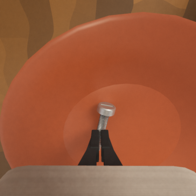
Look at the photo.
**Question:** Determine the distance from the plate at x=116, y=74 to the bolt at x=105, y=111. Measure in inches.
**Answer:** 1.2in

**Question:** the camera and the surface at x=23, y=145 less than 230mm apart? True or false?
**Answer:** true

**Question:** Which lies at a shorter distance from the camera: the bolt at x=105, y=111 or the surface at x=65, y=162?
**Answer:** the bolt at x=105, y=111

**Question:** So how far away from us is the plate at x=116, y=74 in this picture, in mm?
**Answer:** 91mm

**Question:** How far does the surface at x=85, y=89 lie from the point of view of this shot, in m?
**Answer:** 0.097m

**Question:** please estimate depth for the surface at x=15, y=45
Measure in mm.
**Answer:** 90mm

